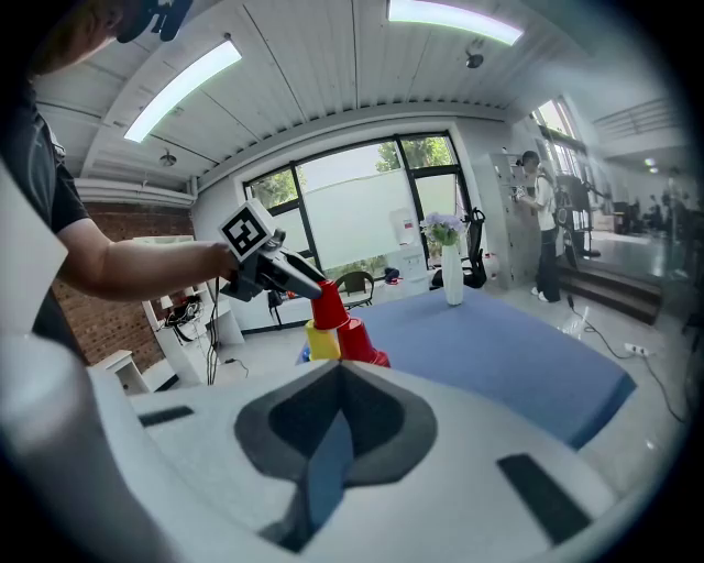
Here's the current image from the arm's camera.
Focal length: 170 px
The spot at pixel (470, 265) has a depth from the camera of 5ft.
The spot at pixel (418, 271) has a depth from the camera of 6ft.
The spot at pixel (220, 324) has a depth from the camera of 8ft.
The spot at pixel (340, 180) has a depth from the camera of 8ft.
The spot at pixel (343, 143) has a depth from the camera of 7ft.
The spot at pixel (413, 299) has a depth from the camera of 2ft.
